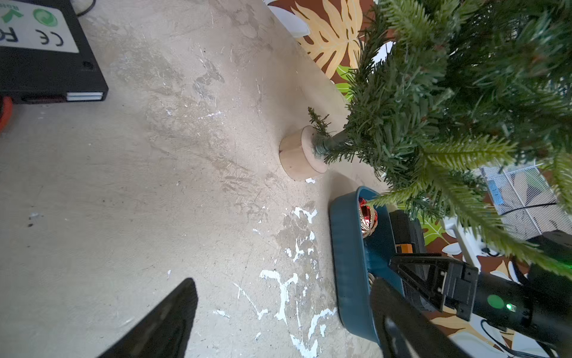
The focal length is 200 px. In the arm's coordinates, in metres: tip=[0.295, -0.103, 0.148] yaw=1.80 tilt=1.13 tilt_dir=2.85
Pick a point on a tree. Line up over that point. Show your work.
Tree: pixel (463, 101)
Spot straight below the gripper: (175, 284)
Offset right in the image: about 0.098 m
Offset up in the image: about 0.118 m
Image right, in the arm's axes = (cos(yaw), sin(yaw)) = (cos(1.80), sin(1.80)) = (-0.227, 0.974)
Image up, in the arm's axes = (-sin(yaw), cos(yaw)) = (-0.974, -0.227)
Move = offset right * image right + offset up * image up = 0.098 * (-0.227, 0.974) + 0.118 * (-0.974, -0.227) = (-0.137, 0.069) m
Goal = tip + move = (0.295, -0.103) + (-0.137, 0.069) = (0.158, -0.034) m
Distance to move = sqrt((-0.137)^2 + 0.069^2) = 0.153 m
Lined up before the move (within 0.02 m)? 0.153 >= 0.02, so no
